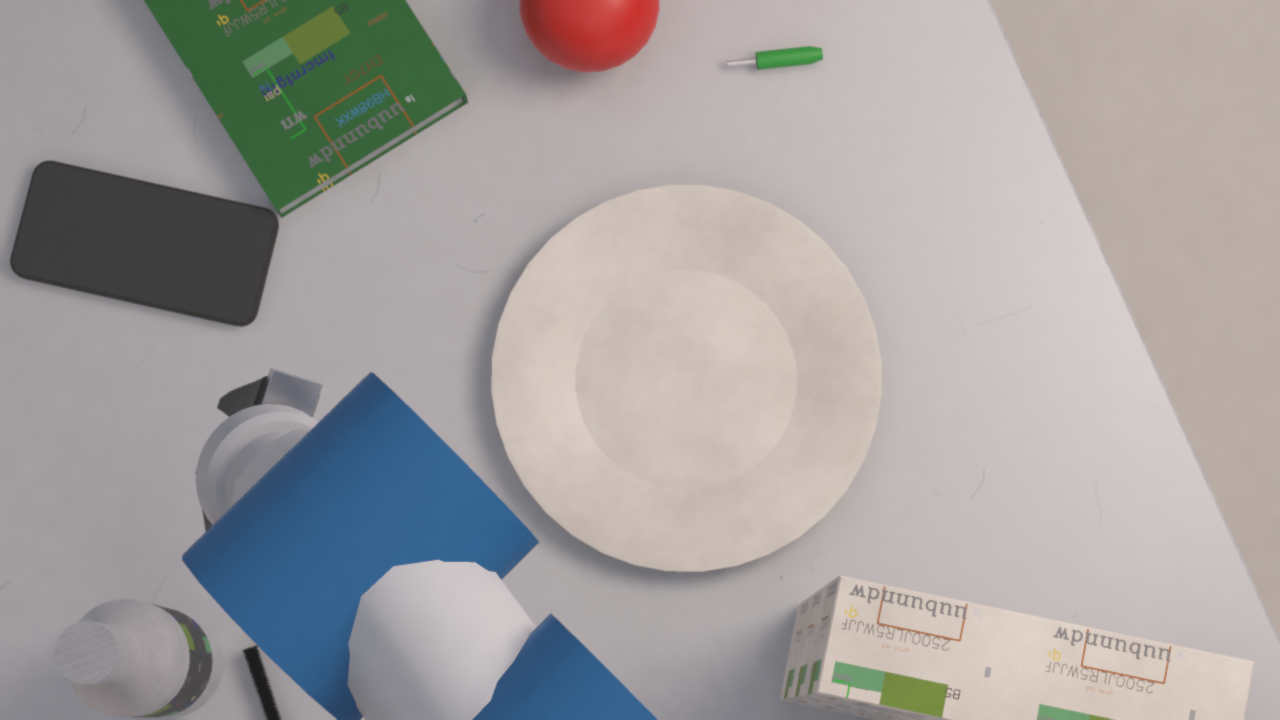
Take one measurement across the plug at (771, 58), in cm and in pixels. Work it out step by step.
True size ≈ 5.6 cm
Endpoints: (726, 64), (822, 53)
Size in the image = √((822 - 726)² + (64 - 53)²) = 97 px
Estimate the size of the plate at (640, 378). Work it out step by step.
True size ≈ 22.0 cm
Endpoints: (492, 378), (880, 378)
Size in the image = 880 - 492 = 388 px
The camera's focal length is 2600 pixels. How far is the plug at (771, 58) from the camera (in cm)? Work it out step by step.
Depth = focal length × true size / size in the image = 2600 × 5.6 / 97 = 150.1 cm
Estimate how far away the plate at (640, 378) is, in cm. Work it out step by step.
Depth = focal length × true size / size in the image = 2600 × 22.0 / 388 = 147.4 cm
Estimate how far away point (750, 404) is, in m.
1.48
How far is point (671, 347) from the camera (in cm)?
148.8
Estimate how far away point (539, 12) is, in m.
1.46
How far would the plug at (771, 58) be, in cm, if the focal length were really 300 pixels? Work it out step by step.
Depth = focal length × true size / size in the image = 300 × 5.6 / 97 = 17.3 cm
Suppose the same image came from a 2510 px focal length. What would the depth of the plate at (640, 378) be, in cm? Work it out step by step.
Depth = focal length × true size / size in the image = 2510 × 22.0 / 388 = 142.3 cm
